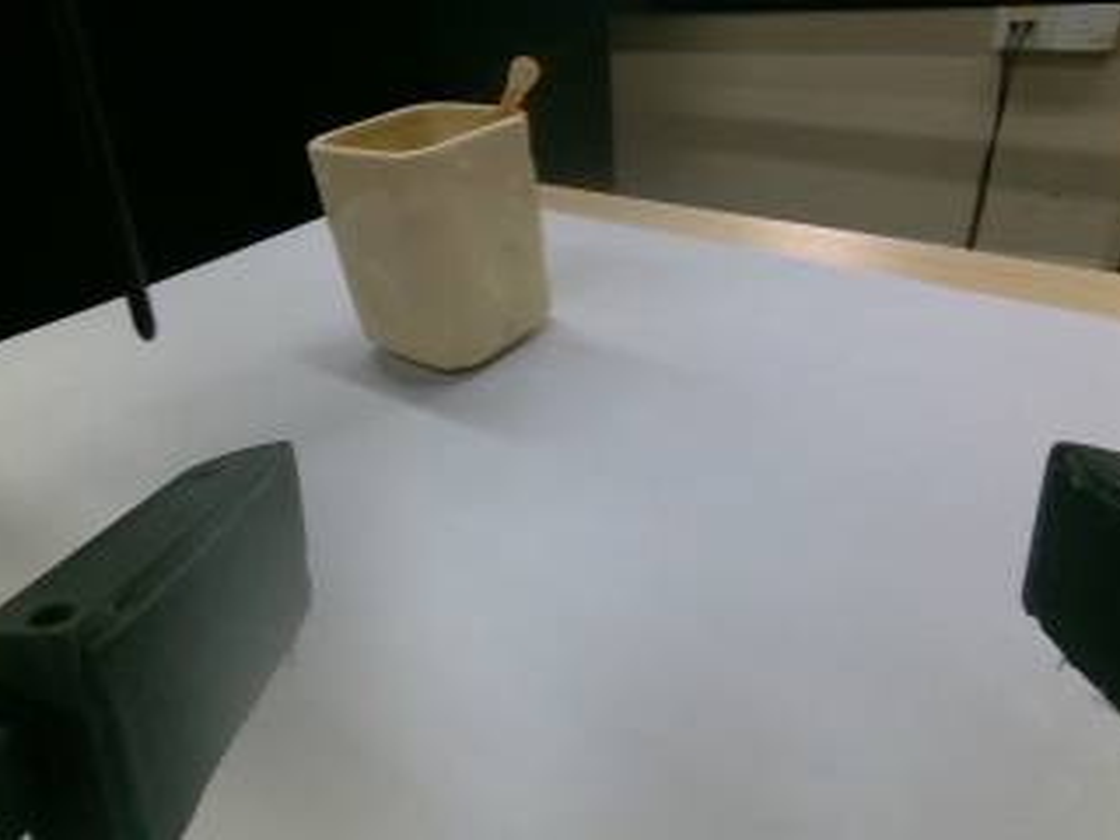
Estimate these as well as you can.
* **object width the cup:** 3.9 in.
